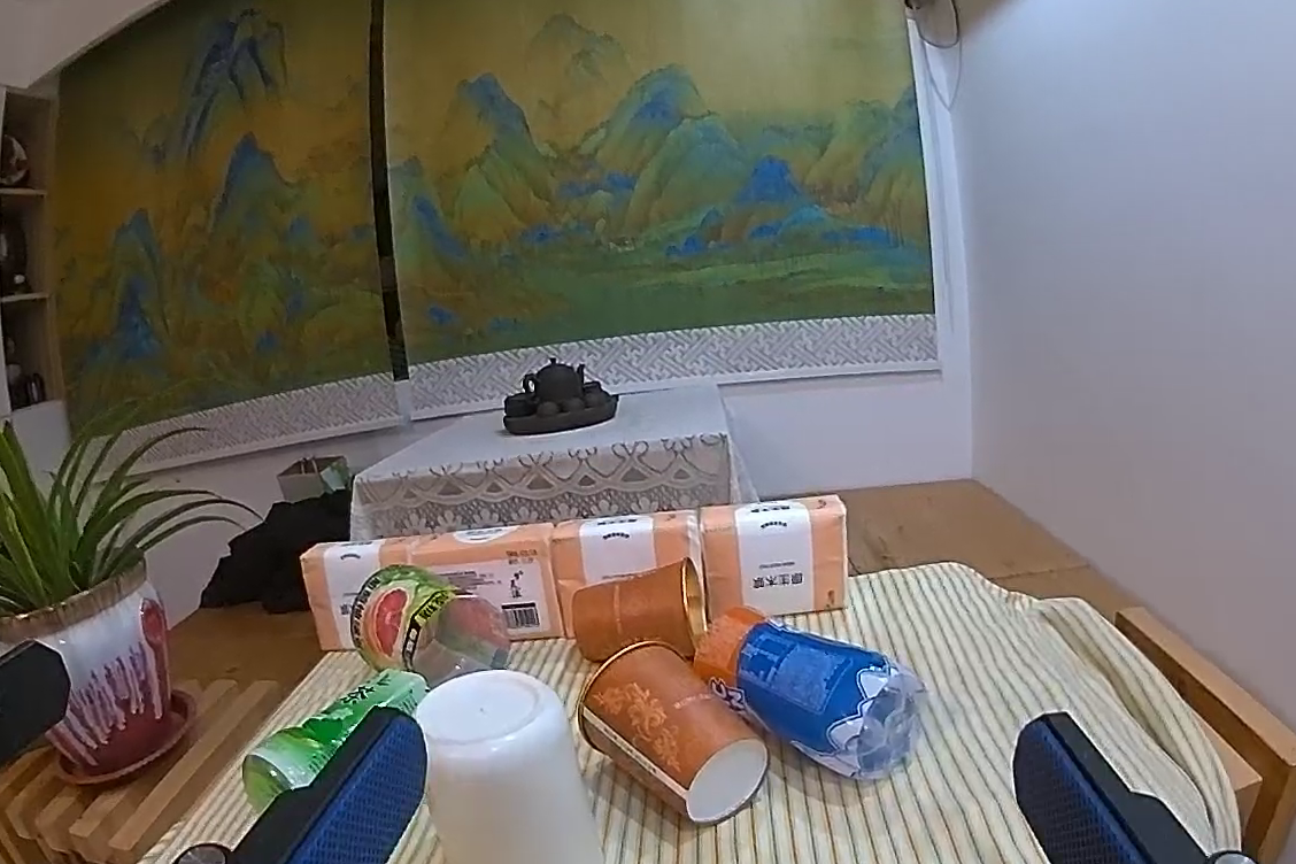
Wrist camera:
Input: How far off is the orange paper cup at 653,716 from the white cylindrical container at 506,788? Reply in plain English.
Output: The white cylindrical container at 506,788 and the orange paper cup at 653,716 are 9.6 centimetres apart.
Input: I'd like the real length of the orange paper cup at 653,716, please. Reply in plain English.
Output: Physically, the orange paper cup at 653,716 is about 10.2 centimetres in length.
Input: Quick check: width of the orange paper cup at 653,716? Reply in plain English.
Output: Width-wise, the orange paper cup at 653,716 comes in at 5.9 centimetres.
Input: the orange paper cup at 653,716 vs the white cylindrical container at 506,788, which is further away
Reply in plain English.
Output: In this photo, of the orange paper cup at 653,716 and the white cylindrical container at 506,788, the more distant one is the orange paper cup.
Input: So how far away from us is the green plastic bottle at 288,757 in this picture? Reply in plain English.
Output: The camera sees the green plastic bottle at 288,757 at a depth of 28.9 centimetres.
